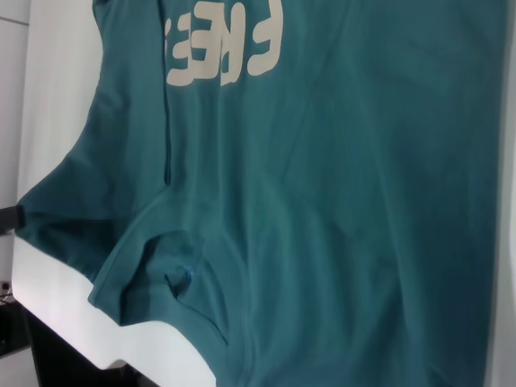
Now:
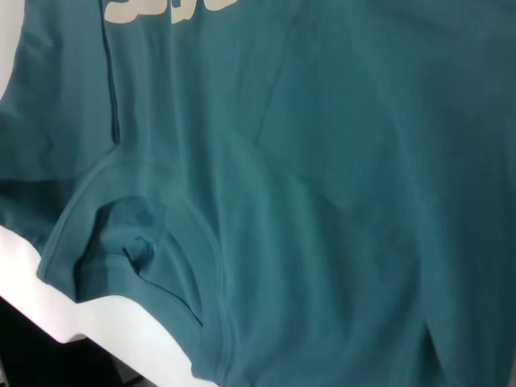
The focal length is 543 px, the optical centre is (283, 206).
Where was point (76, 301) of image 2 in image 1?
[120, 324]
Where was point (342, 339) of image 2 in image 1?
[343, 348]
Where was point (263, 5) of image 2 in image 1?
[294, 72]
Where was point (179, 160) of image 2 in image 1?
[218, 198]
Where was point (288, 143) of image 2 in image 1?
[307, 181]
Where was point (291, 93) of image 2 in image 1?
[312, 140]
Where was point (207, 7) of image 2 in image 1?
[249, 73]
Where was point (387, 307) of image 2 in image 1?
[381, 317]
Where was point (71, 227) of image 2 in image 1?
[122, 257]
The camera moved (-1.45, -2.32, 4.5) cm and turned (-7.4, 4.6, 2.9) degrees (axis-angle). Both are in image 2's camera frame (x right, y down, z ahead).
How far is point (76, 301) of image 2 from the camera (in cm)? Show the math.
Match in image 1: (120, 324)
Lens distortion: small
With the camera's turn undone = (120, 324) rotated by (7.4, -4.6, -2.9) degrees = (80, 264)
Parallax in y = 264 - 301 = -37 px
Pixels from centre = 264 - 206 = 58 px
Depth = (focal length * move down - pixels from centre * move ahead) / parallax = (543 * (-2.32) - 58 * 4.5) / (-37) = (-1259.76 - 261) / (-37) = -1520.76 / (-37) = 41.1 cm
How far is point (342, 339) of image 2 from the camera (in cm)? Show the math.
Match in image 1: (343, 348)
Lens distortion: small
With the camera's turn undone = (343, 348) rotated by (7.4, -4.6, -2.9) degrees = (303, 273)
Parallax in y = 273 - 339 = -66 px
Pixels from centre = 273 - 206 = 67 px
Depth = (focal length * move down - pixels from centre * move ahead) / parallax = (543 * (-2.32) - 67 * 4.5) / (-66) = (-1259.76 - 301.5) / (-66) = -1561.26 / (-66) = 23.7 cm
